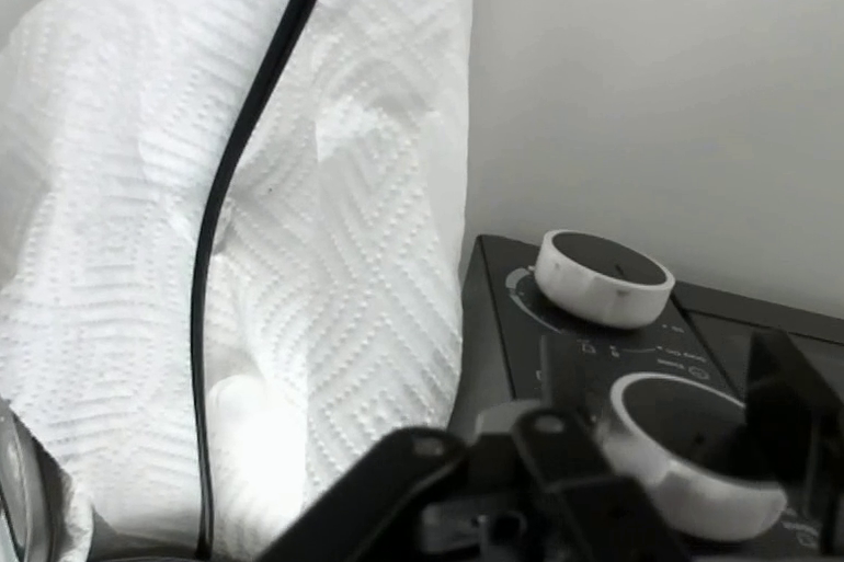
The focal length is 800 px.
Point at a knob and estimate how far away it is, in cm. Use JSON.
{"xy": [595, 276], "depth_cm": 22.7}
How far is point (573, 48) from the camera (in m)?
0.295
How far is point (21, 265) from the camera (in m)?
0.245
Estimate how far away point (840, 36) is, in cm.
30.9
